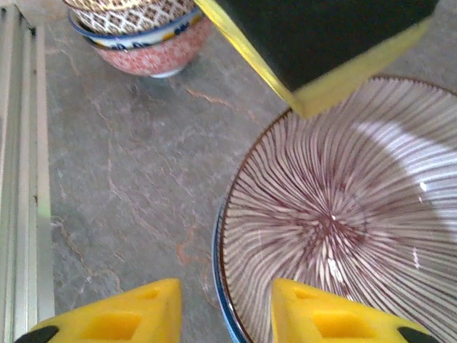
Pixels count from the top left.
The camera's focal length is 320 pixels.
gripper axis vs the striped bowl located at <323, 227>: inside 21 millimetres? No.
if the hand moves 20 millimetres straight ahead, does it still fall short of the striped bowl located at <323, 227> Yes.
